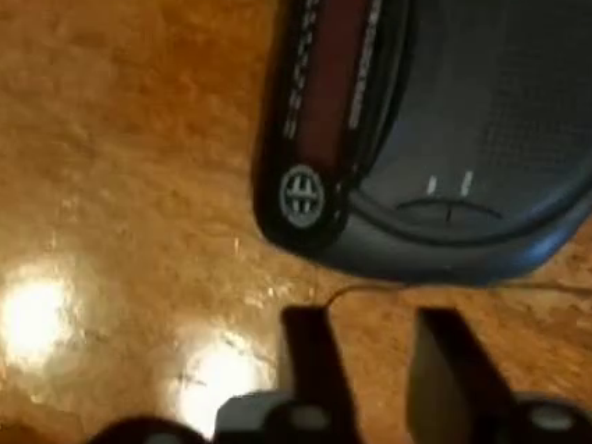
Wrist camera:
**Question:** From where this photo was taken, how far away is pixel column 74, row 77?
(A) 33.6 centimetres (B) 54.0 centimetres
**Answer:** A

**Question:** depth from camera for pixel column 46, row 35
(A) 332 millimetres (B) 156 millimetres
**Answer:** A

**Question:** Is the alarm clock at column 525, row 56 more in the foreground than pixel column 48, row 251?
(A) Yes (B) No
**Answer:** A

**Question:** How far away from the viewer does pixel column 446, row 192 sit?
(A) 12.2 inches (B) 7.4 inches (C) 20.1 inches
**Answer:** A

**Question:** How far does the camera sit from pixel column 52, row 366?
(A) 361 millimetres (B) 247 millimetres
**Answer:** A

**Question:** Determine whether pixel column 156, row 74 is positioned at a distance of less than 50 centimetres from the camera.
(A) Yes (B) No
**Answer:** A

